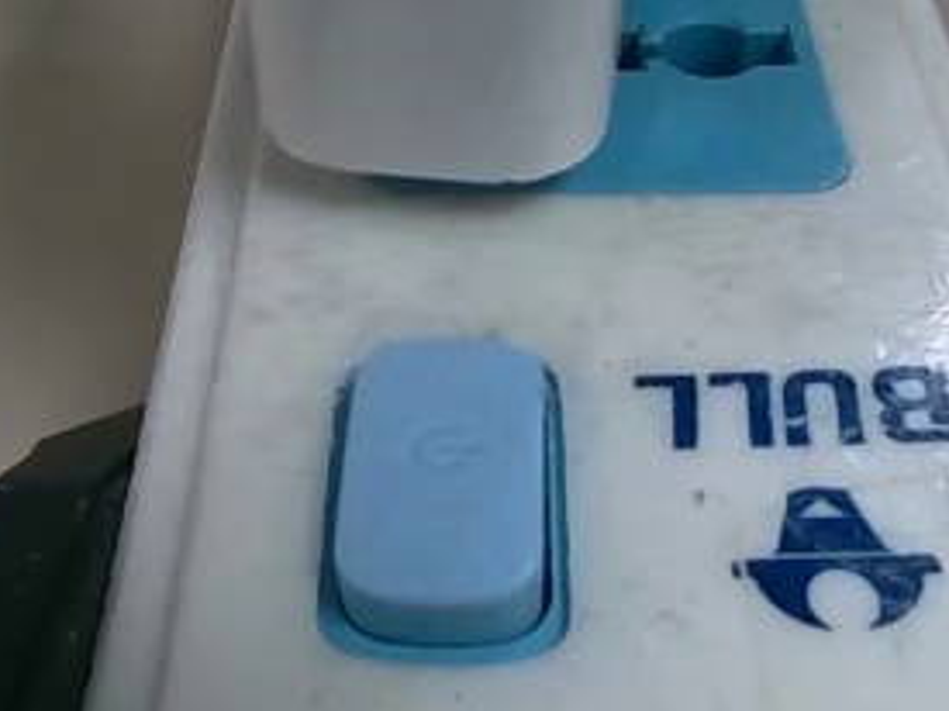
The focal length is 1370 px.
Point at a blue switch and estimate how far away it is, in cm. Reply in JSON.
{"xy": [443, 543], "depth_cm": 7.1}
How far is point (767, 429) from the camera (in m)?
0.079
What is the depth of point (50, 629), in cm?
7.0
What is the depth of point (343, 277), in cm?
8.7
